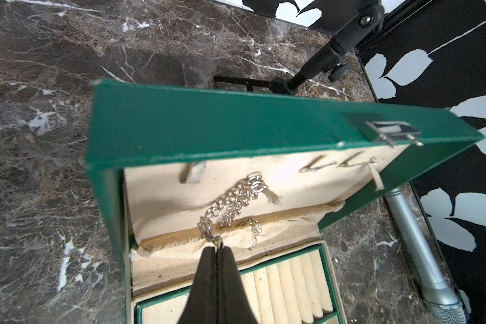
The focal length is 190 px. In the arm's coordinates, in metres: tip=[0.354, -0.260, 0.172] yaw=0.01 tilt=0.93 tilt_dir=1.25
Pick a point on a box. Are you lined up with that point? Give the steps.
Box: pixel (300, 152)
Going straight down, the gripper lands at: (185, 247)
Error right in the picture ≈ 0.006 m
Error up in the picture ≈ 0.032 m
Picture right, in the arm's axes = (cos(yaw), sin(yaw)) = (cos(0.01), sin(0.01)) = (1.000, 0.010)
Picture up, in the arm's axes = (-sin(yaw), cos(yaw)) = (-0.010, 1.000)
Move = error right × picture right + error up × picture up = 0.006 × (1.000, 0.010) + 0.032 × (-0.010, 1.000) = (0.006, 0.032) m
New position = tip + move = (0.354, -0.260) + (0.006, 0.032) = (0.360, -0.228) m
Distance to move = √(0.006² + 0.032²) = 0.033 m
Lined up (within 0.02 m)? 0.033 ≥ 0.02, so no
